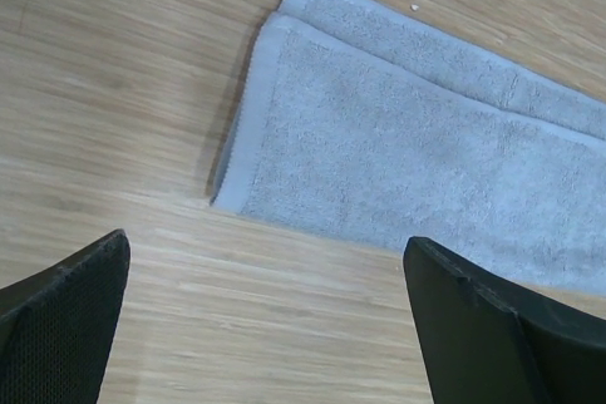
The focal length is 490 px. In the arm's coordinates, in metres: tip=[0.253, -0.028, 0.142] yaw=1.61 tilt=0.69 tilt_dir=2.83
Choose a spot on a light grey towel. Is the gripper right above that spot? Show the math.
Light grey towel: at (447, 60)
Going straight down, the gripper lands at: (209, 158)
Gap right in the picture ≈ 0.143 m
Gap up in the picture ≈ 0.053 m
Picture right, in the arm's axes = (cos(yaw), sin(yaw)) = (cos(1.61), sin(1.61)) = (-0.039, 0.999)
Picture up, in the arm's axes = (-sin(yaw), cos(yaw)) = (-0.999, -0.039)
Move = gap right * picture right + gap up * picture up = 0.143 * (-0.039, 0.999) + 0.053 * (-0.999, -0.039) = (-0.059, 0.141) m
Goal = tip + move = (0.253, -0.028) + (-0.059, 0.141) = (0.194, 0.113) m
Distance to move = sqrt((-0.059)^2 + 0.141^2) = 0.153 m
Lined up (within 0.02 m)? 0.153 >= 0.02, so no
